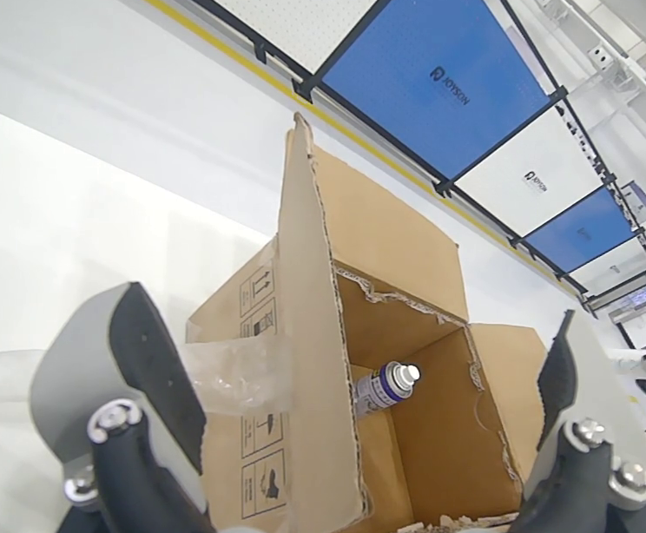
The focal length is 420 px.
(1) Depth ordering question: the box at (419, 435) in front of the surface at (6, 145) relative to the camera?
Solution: no
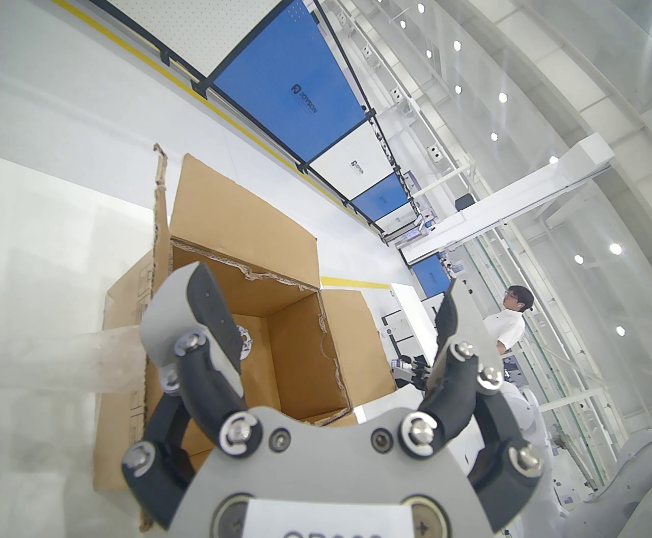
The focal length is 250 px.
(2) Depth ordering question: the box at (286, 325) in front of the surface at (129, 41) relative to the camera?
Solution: yes
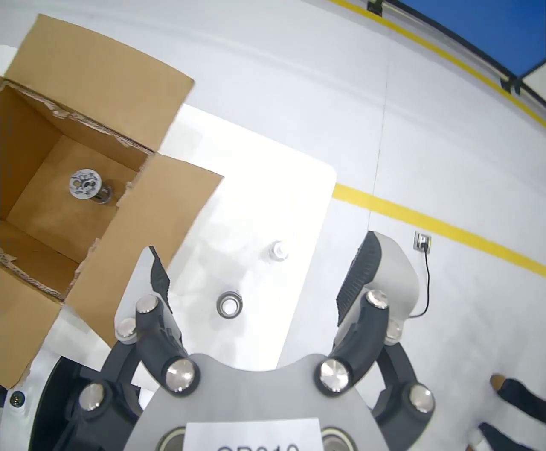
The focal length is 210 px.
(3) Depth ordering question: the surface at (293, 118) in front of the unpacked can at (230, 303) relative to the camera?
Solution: no
